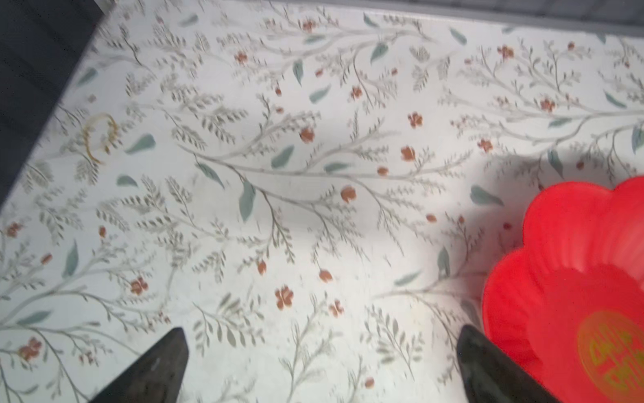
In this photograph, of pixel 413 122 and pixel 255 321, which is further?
pixel 413 122

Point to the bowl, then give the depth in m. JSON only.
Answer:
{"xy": [605, 258], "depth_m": 0.242}

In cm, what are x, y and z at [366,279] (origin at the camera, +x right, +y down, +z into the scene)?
(3.9, 6.3, 24.4)

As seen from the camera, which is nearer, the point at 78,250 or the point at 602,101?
the point at 78,250

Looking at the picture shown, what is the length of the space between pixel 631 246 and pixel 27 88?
636 mm

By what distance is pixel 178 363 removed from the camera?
92 mm

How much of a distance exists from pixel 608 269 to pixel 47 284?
491 mm

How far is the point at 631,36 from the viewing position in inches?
12.65

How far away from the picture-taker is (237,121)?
0.957ft

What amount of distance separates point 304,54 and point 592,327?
1.196 ft

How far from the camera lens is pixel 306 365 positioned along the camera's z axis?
0.226 m

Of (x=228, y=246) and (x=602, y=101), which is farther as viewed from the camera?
(x=602, y=101)

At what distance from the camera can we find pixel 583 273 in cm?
24.2

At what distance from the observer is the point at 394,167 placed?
0.902 ft

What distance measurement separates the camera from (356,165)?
0.905 feet

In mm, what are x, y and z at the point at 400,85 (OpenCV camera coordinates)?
(88, -123, 304)

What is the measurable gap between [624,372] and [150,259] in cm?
39.8

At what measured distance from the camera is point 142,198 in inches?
10.52
